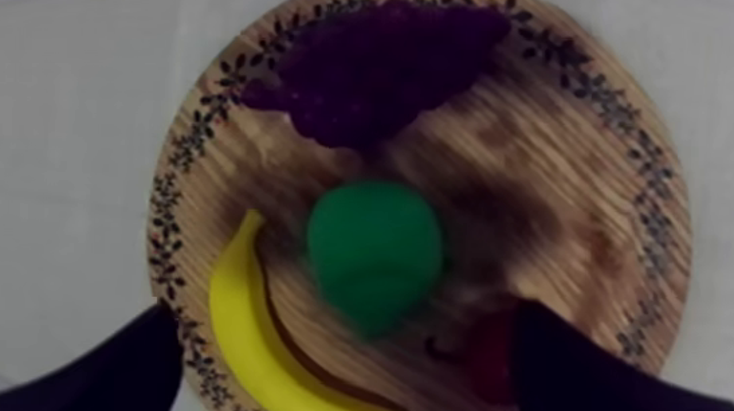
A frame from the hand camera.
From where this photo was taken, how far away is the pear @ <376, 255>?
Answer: 0.217 m.
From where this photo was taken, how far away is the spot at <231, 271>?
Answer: 0.268 m.
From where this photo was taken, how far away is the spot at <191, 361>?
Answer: 0.295 m.
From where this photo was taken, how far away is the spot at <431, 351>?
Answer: 0.272 m.
